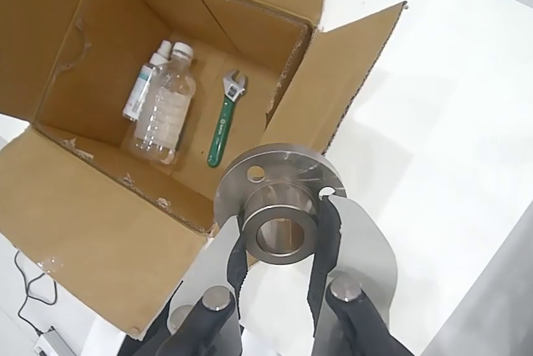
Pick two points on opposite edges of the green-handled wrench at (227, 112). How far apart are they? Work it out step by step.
Physical size ~ 15.4 cm
Endpoints: (217, 165), (237, 69)
Apparent size = sqrt((237 - 217)**2 + (165 - 69)**2) = 98 px
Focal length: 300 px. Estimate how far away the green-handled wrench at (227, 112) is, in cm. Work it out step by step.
Depth = focal length * physical size / apparent size = 300 * 15.4 / 98 = 47.1 cm
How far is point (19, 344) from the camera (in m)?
1.366
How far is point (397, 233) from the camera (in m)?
0.417
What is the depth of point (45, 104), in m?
0.383
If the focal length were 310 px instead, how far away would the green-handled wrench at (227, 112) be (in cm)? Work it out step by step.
Depth = focal length * physical size / apparent size = 310 * 15.4 / 98 = 48.7 cm
